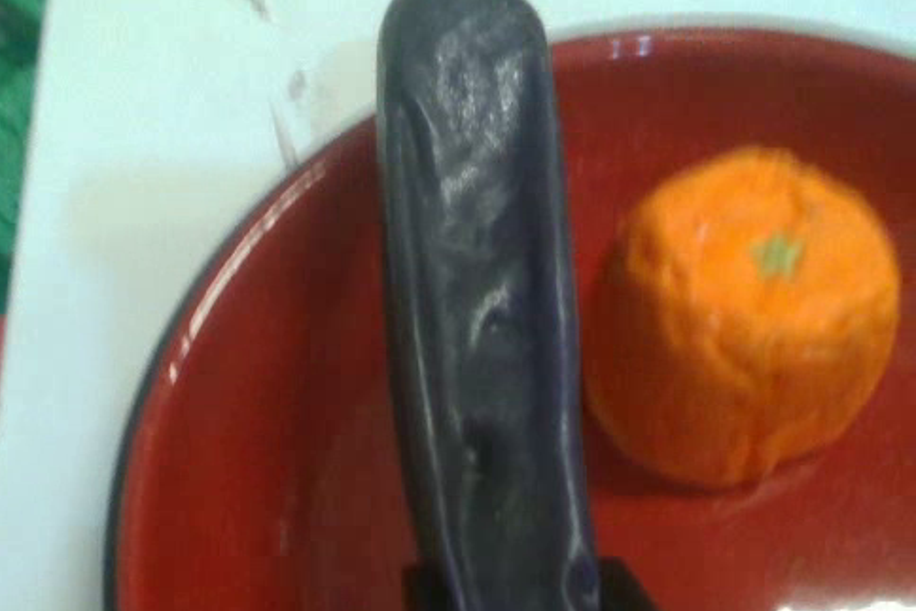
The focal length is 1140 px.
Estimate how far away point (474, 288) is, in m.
0.177
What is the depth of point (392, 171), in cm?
18.1
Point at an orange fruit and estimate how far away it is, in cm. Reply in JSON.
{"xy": [746, 318], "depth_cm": 21.8}
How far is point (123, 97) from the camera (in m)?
0.324
